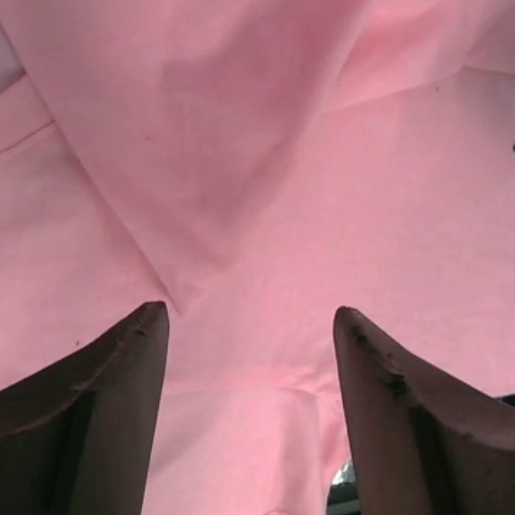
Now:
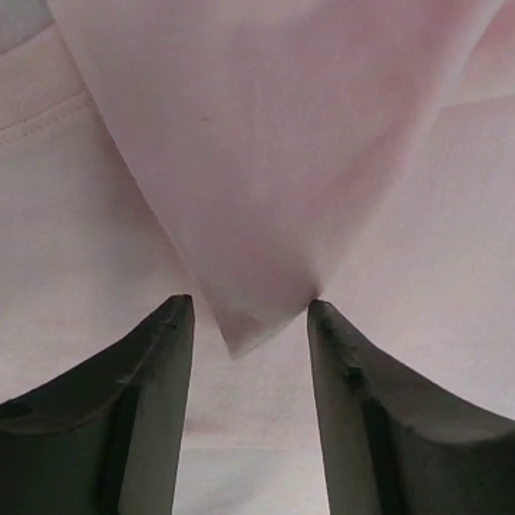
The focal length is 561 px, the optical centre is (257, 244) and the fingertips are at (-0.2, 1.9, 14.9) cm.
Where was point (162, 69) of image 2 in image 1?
[112, 102]
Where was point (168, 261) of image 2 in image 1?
[127, 248]
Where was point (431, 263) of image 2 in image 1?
[328, 229]
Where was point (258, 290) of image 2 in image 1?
[199, 263]
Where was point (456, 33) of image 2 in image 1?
[327, 59]
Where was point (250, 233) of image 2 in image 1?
[189, 219]
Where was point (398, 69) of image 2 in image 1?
[285, 93]
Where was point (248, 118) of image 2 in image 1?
[180, 133]
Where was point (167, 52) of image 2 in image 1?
[115, 89]
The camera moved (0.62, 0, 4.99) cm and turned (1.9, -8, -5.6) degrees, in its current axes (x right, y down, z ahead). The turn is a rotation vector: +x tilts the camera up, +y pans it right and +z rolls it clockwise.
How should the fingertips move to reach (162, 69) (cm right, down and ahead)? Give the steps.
Match in image 1: (112, 102)
Lens distortion: small
With the camera's turn undone = (112, 102) rotated by (-1.9, 8, 5.6) degrees = (207, 116)
Parallax in y = 116 - 69 = 47 px
Pixels from centre = 116 - 244 = -128 px
Depth = (focal length · move down - pixels from centre · move ahead) / parallax = (561 · 0 - (-128) · 4.99) / 47 = (0 - (-638.72)) / 47 = 638.72 / 47 = 13.6 cm
Right of the camera = (x - centre x) · depth / focal length = (162 - 257) · 13.6 / 561 = -2.3 cm
Down from the camera = (y - centre y) · depth / focal length = (69 - 244) · 13.6 / 561 = -4.2 cm
Offset = (right, down, depth) - fingertips = (-2.3, -4.2, 13.6) - (-0.2, 1.9, 14.9) = (-2.1, -6.1, -1.3) cm
Between the fingers? no
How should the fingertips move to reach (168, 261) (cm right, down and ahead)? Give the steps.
Match in image 1: (127, 248)
Lens distortion: small
With the camera's turn undone = (127, 248) rotated by (-1.9, 8, 5.6) degrees = (207, 258)
Parallax in x = 207 - 168 = 39 px
Pixels from centre = 207 - 257 = -50 px
Depth = (focal length · move right - pixels from centre · move ahead) / parallax = (561 · 0.62 - (-50) · 4.99) / 39 = (347.82 - (-249.5)) / 39 = 597.32 / 39 = 15.3 cm
Right of the camera = (x - centre x) · depth / focal length = (168 - 257) · 15.3 / 561 = -2.4 cm
Down from the camera = (y - centre y) · depth / focal length = (261 - 244) · 15.3 / 561 = 0.5 cm
Offset = (right, down, depth) - fingertips = (-2.4, 0.5, 15.3) - (-0.2, 1.9, 14.9) = (-2.2, -1.4, 0.4) cm
Between the fingers? maybe
